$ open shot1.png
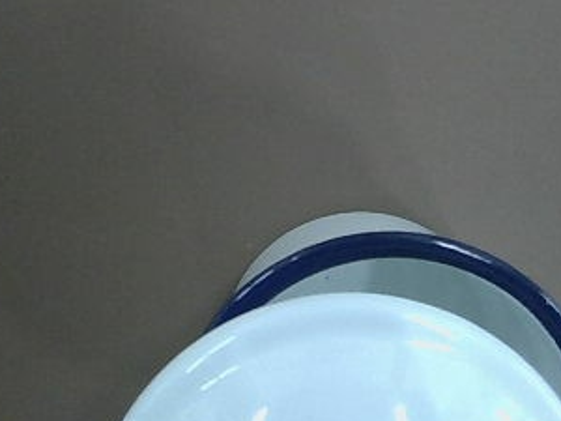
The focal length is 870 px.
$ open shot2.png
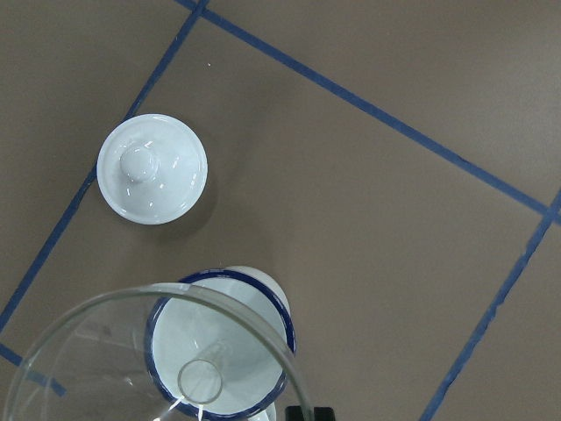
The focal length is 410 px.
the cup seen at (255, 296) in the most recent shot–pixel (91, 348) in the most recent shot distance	109 millimeters
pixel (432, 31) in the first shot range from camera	302 millimeters
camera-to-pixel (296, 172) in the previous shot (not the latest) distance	309 millimeters
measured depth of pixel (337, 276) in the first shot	215 millimeters
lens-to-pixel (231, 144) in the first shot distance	308 millimeters
